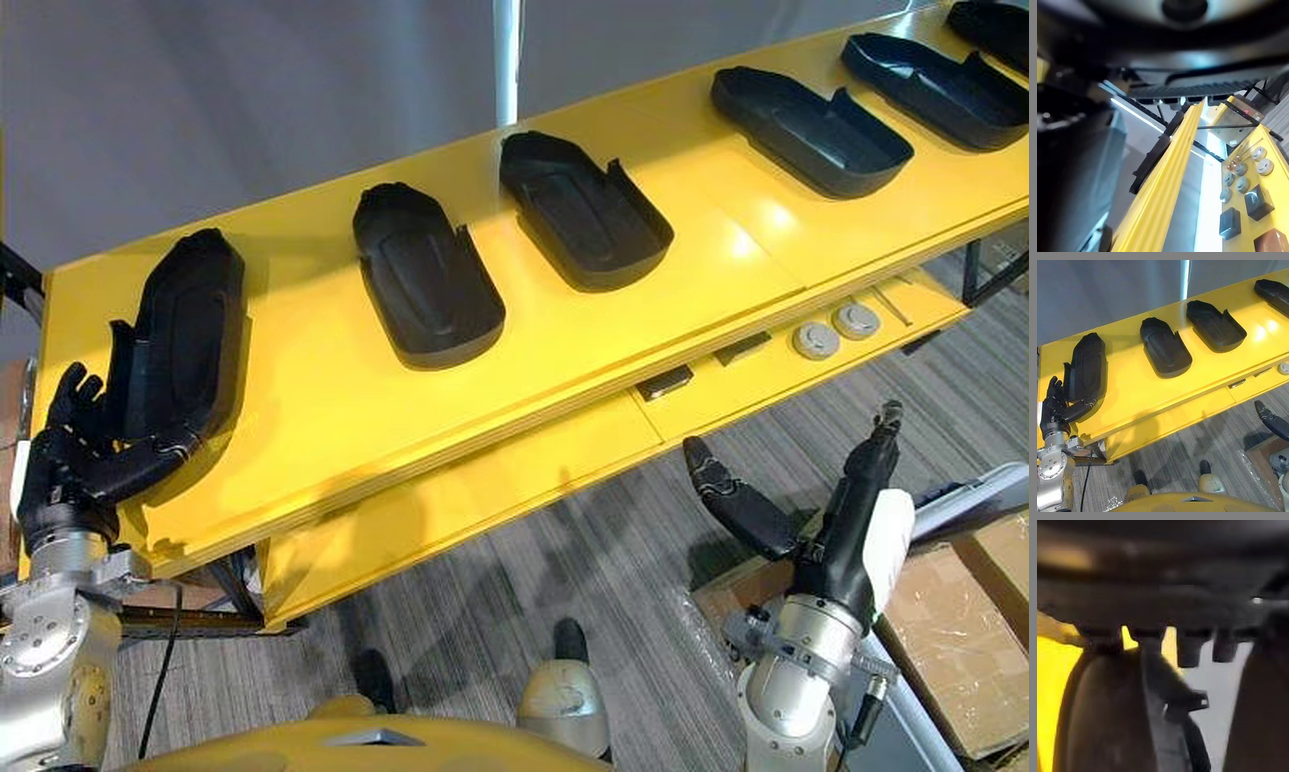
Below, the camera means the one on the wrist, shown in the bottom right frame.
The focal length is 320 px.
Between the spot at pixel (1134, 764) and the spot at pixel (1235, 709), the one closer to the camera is the spot at pixel (1235, 709).
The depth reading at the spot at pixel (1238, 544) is 4.7 centimeters.
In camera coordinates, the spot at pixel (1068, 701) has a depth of 12.9 centimeters.
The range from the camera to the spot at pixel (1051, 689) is 12.1 centimeters.
